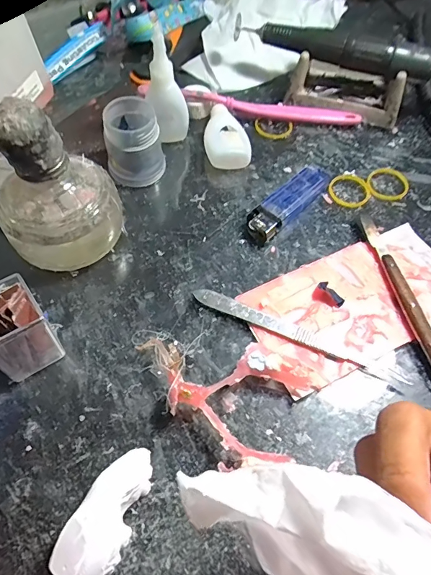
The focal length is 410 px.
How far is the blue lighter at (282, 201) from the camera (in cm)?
30.6
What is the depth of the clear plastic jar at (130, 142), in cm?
30.8
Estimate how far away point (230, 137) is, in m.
0.327
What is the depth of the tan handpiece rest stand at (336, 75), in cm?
36.7
